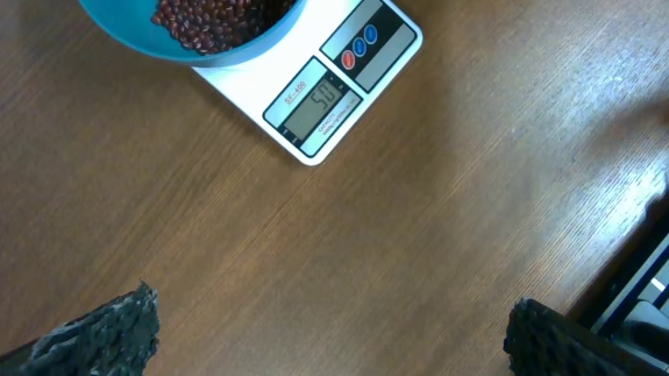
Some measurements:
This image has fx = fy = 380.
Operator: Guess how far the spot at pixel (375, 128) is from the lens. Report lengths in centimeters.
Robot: Approximately 33.3 cm.
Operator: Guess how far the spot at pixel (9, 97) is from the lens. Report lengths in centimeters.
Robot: Approximately 33.9 cm.
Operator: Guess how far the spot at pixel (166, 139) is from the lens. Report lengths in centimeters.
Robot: Approximately 33.5 cm.
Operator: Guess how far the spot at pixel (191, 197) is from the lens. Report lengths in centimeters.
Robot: Approximately 33.3 cm.
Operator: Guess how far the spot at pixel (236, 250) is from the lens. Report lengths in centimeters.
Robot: Approximately 33.1 cm.
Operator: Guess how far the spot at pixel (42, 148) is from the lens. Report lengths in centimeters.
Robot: Approximately 33.7 cm.
